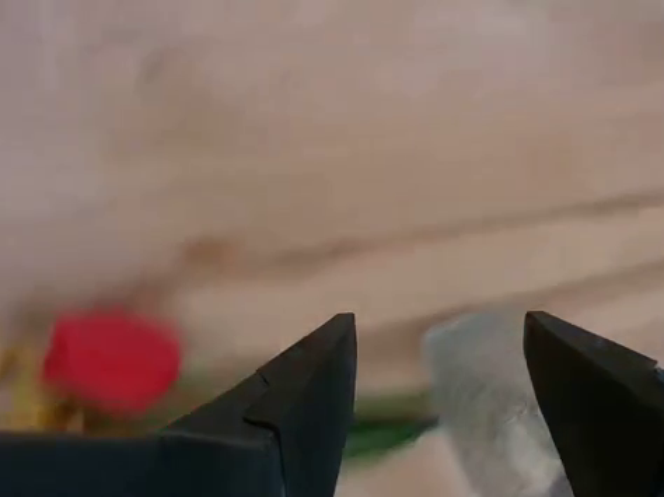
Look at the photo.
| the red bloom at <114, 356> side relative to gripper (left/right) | Left. |
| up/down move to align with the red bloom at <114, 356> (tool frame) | 4.5 cm down. |
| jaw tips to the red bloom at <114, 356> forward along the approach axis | 6.1 cm. |
